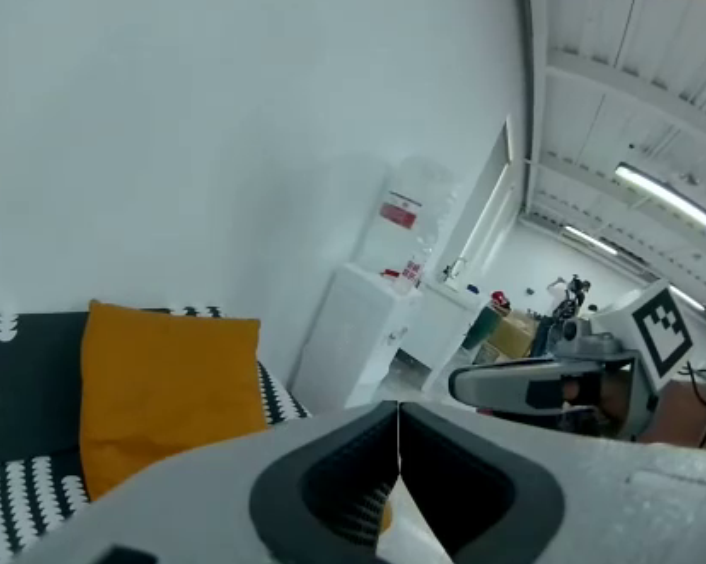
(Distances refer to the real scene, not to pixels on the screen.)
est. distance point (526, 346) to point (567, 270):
99.2 inches
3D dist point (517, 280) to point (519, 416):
228.1 inches
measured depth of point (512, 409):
5.9 inches
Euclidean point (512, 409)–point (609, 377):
3.3 inches
